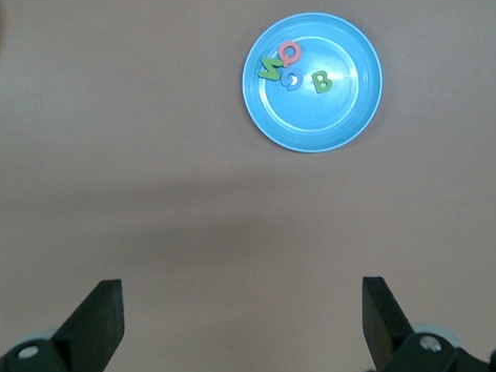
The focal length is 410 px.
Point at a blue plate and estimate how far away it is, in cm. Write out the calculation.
Location: (312, 103)
Edge pixels: (243, 82), (381, 82)
Apparent span = 381 - 243 = 138 px
Real span ≈ 19.7 cm
Depth = focal length · real span / apparent span = 410 · 19.7 / 138 = 58.5 cm
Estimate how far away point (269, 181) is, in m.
0.611
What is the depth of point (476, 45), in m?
0.581
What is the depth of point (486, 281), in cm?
59.4
